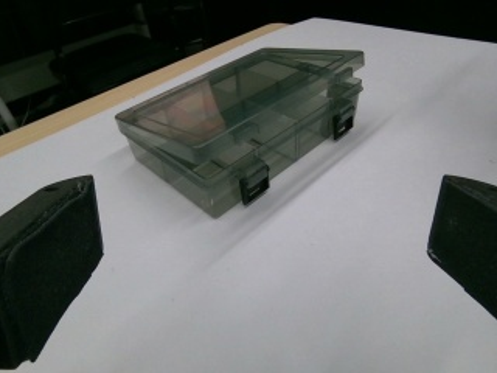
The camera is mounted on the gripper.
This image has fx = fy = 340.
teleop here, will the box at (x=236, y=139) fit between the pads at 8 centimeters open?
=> No.
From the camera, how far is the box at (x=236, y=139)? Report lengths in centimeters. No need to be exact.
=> About 25 centimeters.
